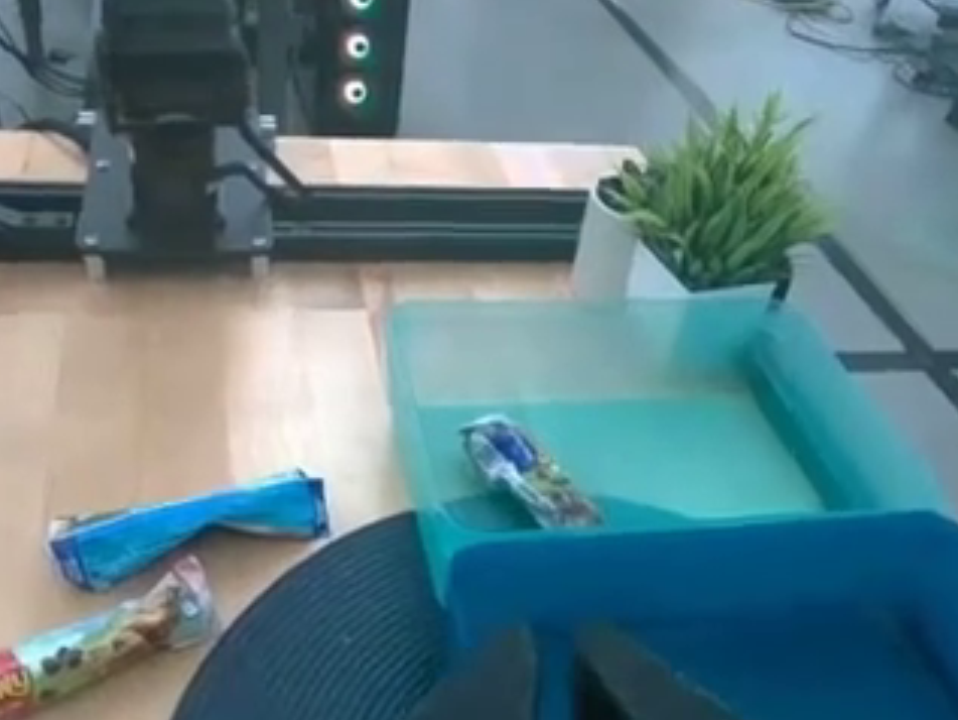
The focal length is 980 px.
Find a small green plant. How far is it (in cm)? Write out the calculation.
Position in the image: (717, 207)
Edges: (636, 229), (805, 181)
Apparent span = √((805 - 636)² + (229 - 181)²) = 176 px
Physical span ≈ 10.4 cm
Depth = focal length · physical span / apparent span = 980 · 10.4 / 176 = 57.9 cm
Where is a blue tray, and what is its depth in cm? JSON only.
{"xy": [847, 621], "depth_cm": 51.1}
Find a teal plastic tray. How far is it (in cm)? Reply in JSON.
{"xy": [690, 403], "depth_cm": 64.3}
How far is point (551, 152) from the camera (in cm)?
87.7
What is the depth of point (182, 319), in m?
0.644
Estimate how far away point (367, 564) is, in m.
0.504
